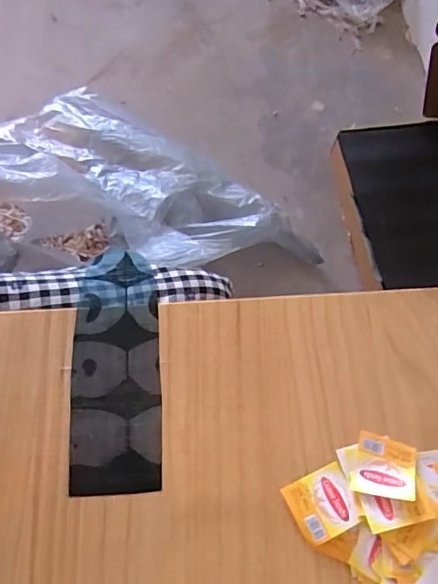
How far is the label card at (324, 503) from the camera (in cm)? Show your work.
Edge pixels: (307, 474), (338, 536)
True size ≈ 4.5 cm
Size in the image = √((338 − 307)² + (536 − 474)²) = 69 px
Focal length ≈ 500 px
Depth = focal length × true size / size in the image = 500 × 4.5 / 69 = 32.6 cm
